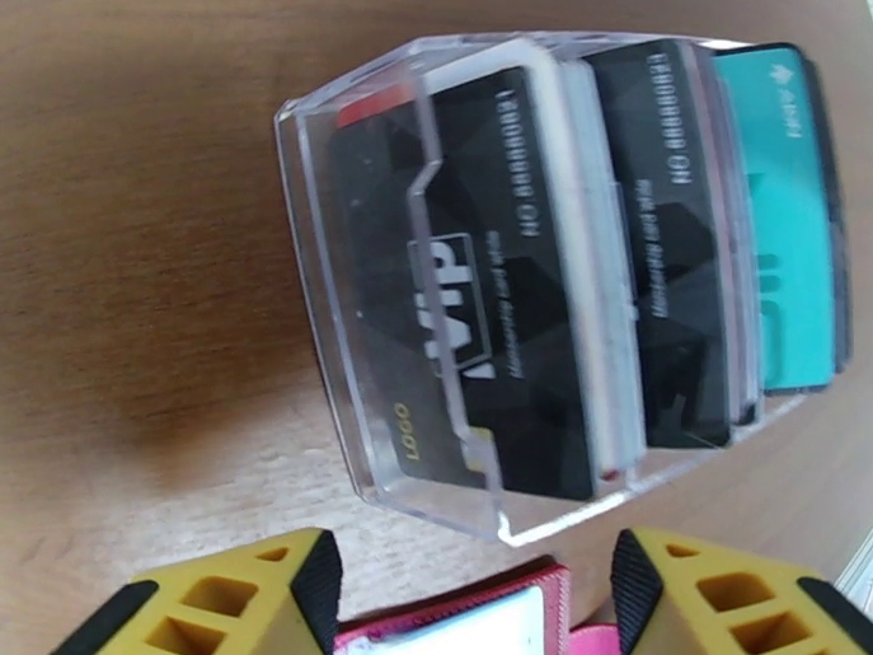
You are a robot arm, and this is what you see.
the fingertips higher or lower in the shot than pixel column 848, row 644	higher
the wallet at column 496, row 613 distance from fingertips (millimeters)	85
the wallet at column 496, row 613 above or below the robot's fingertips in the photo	below
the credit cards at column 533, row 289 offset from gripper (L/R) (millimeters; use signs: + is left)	-6
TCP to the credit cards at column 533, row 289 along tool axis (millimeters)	25
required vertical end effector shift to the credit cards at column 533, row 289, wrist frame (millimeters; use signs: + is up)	40
